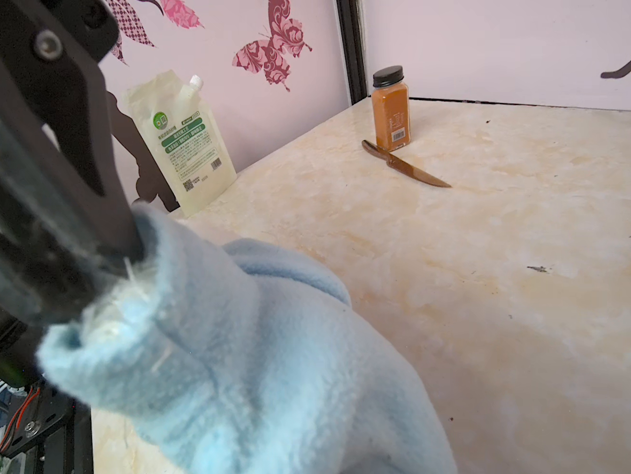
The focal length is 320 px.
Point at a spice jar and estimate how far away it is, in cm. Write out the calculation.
Location: (392, 94)
Opposite edges: (373, 109), (408, 107)
Apparent span = sqrt((408 - 373)^2 + (109 - 107)^2) = 35 px
Physical span ≈ 5.1 cm
Distance from the camera = focal length * physical span / apparent span = 320 * 5.1 / 35 = 46.6 cm
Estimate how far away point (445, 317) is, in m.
0.279
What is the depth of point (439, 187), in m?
0.416
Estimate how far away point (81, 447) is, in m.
0.307
